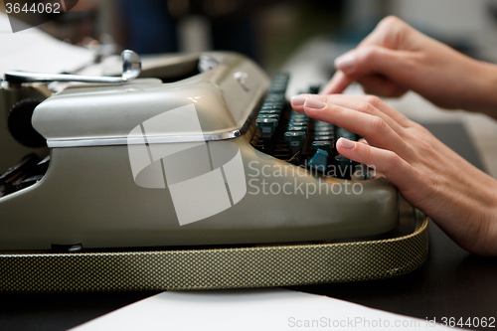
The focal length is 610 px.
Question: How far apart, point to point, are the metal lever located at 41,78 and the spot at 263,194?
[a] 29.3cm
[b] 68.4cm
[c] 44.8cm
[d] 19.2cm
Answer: [d] 19.2cm

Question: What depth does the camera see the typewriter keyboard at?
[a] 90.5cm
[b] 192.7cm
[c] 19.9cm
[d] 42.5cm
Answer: [d] 42.5cm

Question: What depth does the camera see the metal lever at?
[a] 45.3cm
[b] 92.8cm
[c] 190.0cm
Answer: [a] 45.3cm

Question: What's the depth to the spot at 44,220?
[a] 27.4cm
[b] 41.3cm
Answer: [b] 41.3cm

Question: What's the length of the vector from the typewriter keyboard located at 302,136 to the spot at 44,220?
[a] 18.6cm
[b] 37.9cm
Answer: [a] 18.6cm

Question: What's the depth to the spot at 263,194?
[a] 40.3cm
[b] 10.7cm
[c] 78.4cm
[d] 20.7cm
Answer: [a] 40.3cm

